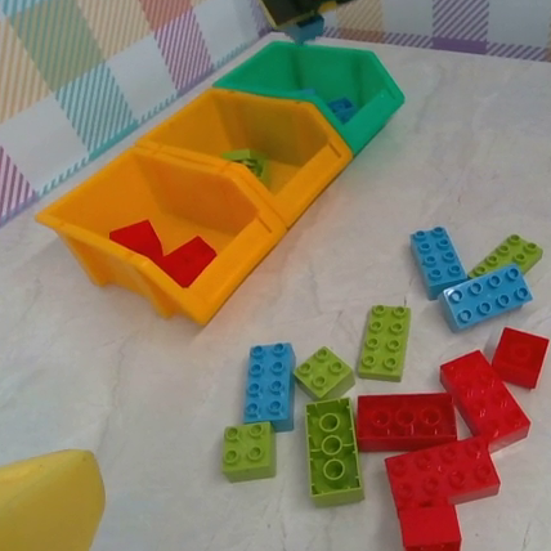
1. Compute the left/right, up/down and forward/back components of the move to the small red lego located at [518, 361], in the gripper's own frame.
11.5 centimetres right, 12.5 centimetres down and 22.0 centimetres forward.
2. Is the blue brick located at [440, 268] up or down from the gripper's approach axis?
Down.
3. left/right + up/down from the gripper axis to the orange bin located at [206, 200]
13.5 centimetres left and 6.5 centimetres down.
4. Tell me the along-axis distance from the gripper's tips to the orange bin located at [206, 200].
Approx. 40.0 centimetres.
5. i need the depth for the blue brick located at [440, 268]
Approx. 41.4 centimetres.
